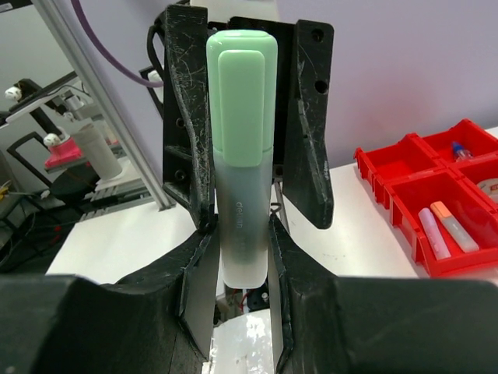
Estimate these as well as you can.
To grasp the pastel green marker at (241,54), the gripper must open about 2.2 cm.
